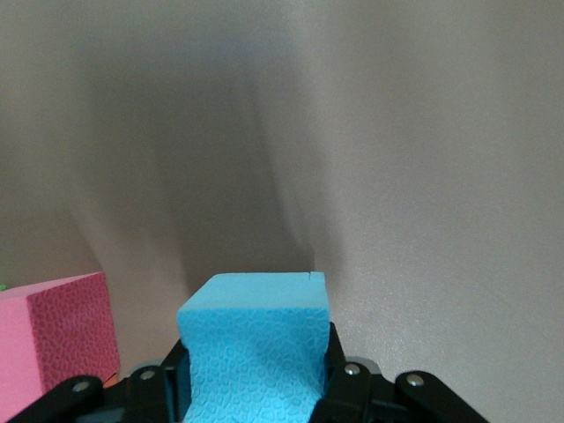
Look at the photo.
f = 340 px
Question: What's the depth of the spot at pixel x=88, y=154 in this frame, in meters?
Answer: About 0.207 m.

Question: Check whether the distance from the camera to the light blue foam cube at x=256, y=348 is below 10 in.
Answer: Yes.

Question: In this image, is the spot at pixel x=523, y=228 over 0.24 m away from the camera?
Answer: No.

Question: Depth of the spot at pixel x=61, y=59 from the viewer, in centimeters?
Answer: About 20.7 cm.

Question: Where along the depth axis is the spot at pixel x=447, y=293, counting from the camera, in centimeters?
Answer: About 19.4 cm.

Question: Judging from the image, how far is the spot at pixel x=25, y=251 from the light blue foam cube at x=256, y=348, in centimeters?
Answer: About 17.4 cm.

